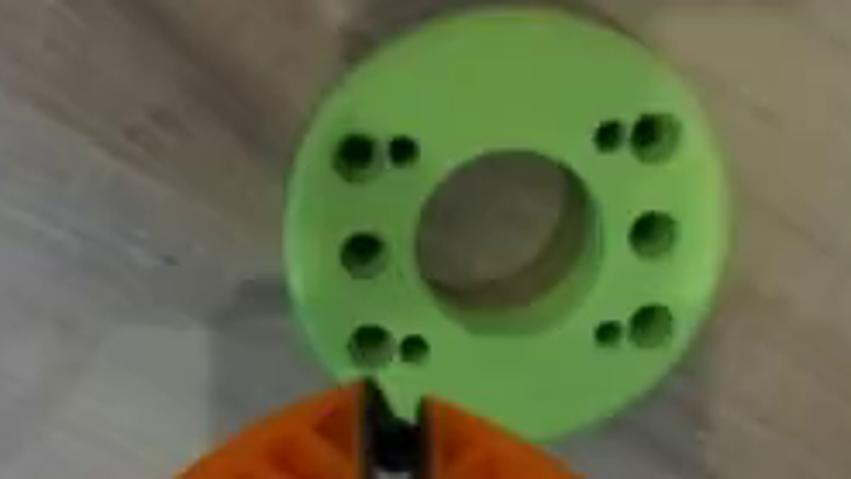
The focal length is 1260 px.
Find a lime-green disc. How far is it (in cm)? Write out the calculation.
Pixel: (508, 80)
Endpoints: (290, 179), (724, 257)
Size in the image = sqrt((724 - 290)^2 + (257 - 179)^2) = 441 px
Actual size ≈ 8.8 cm
Distance = focal length * actual size / size in the image = 1260 * 8.8 / 441 = 25.1 cm
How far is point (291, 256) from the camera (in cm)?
25.1
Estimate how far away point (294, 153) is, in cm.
26.1
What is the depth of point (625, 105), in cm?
24.1
